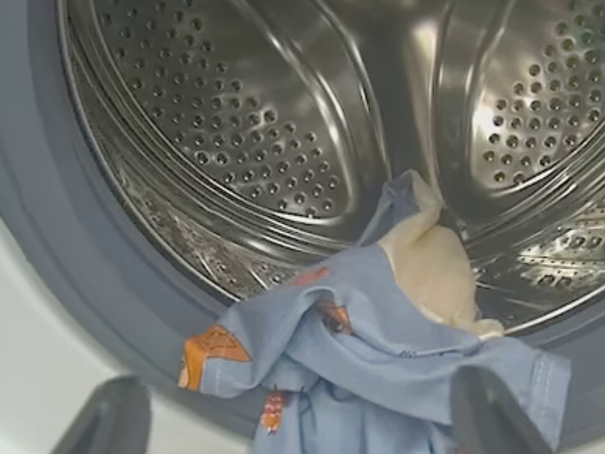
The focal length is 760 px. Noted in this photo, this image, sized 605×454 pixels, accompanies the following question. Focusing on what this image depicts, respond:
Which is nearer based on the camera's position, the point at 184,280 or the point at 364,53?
the point at 184,280

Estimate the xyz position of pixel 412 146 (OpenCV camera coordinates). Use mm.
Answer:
(92, -65, 645)

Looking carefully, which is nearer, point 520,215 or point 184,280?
point 184,280

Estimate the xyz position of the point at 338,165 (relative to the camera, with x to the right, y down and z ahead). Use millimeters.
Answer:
(30, -51, 659)

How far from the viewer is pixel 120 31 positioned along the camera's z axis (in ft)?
2.033

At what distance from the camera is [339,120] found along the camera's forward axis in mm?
640

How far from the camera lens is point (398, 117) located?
635mm

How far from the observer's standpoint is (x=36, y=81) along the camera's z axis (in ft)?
0.864

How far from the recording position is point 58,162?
0.904 ft

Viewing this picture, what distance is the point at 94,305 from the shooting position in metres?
0.294

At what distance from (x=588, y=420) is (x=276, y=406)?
0.437 ft

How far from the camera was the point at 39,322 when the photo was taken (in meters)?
0.298

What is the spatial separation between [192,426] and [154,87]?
38.2cm

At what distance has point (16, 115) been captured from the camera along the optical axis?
0.860 feet

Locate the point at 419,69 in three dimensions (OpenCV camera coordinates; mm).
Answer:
(92, -123, 614)

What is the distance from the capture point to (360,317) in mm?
280

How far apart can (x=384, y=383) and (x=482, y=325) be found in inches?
3.01

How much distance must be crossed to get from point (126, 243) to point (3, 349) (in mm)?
69

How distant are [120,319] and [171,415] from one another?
0.051 m

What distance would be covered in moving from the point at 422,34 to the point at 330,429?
39.3cm

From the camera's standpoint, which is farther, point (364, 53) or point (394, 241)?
point (364, 53)
